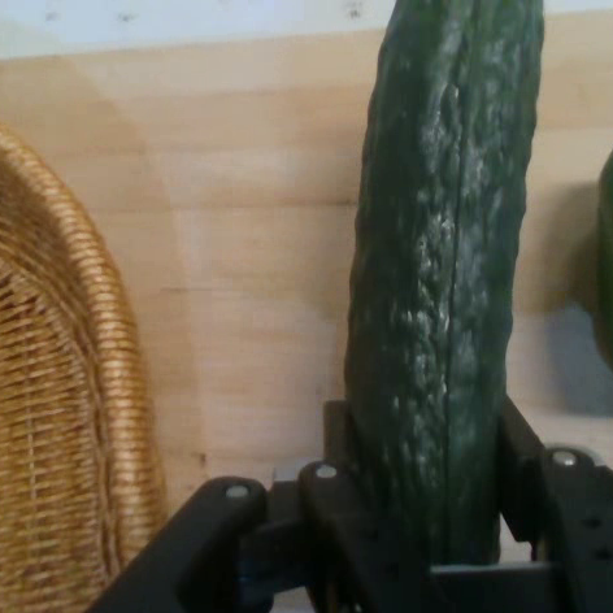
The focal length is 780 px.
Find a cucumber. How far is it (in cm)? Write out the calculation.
Location: (451, 124)
Opposite edges: (352, 269), (511, 283)
Span in the image = √((511 - 352)² + (283 - 269)²) = 160 px
Physical span ≈ 3.2 cm
Depth = focal length · physical span / span in the image = 780 · 3.2 / 160 = 15.6 cm
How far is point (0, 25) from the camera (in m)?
0.331
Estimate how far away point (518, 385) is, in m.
0.267
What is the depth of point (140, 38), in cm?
31.7
